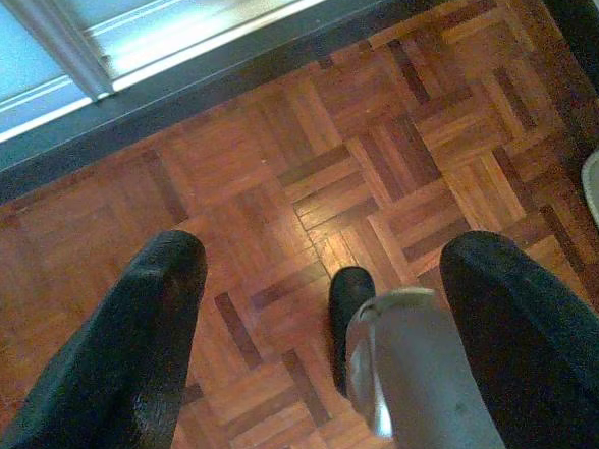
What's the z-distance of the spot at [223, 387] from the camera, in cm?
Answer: 60.6
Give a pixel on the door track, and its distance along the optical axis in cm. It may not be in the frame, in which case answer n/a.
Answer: [171, 49], 55.6 cm
